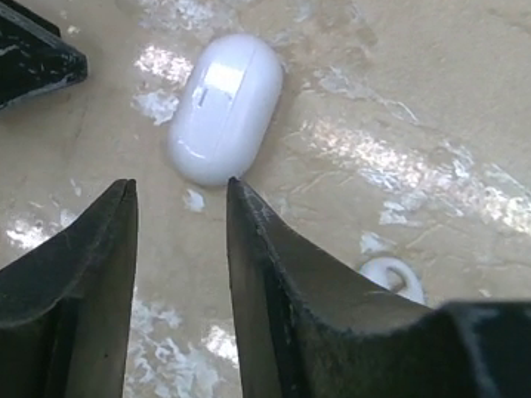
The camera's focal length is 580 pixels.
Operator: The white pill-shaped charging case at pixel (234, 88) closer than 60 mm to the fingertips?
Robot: Nope.
